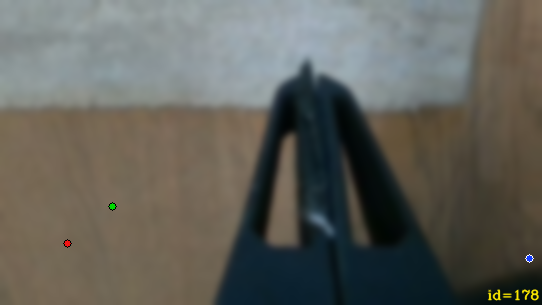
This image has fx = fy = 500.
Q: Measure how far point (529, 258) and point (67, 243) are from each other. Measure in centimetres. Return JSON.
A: {"value_cm": 51.1}
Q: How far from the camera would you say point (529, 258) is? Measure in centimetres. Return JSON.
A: {"value_cm": 55.3}
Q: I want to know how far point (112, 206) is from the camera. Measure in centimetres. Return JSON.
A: {"value_cm": 53.7}
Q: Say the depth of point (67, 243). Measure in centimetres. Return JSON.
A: {"value_cm": 56.4}
